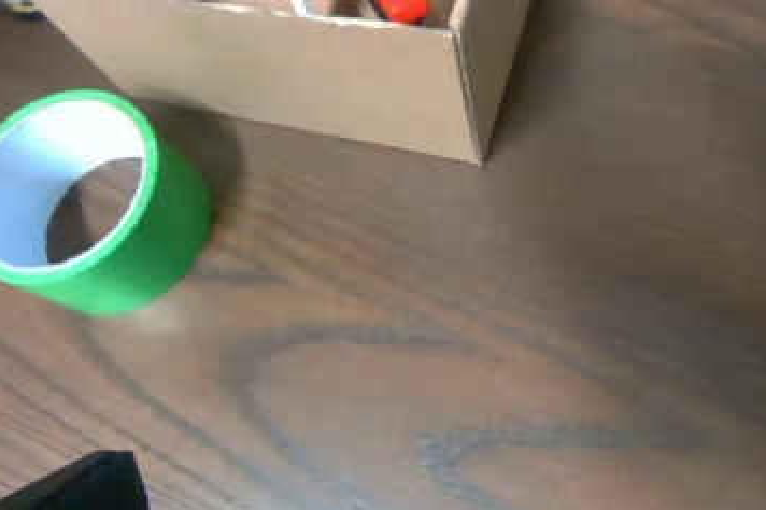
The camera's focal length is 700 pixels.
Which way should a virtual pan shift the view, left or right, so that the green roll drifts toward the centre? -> Left
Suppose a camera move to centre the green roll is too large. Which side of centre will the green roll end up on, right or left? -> Right
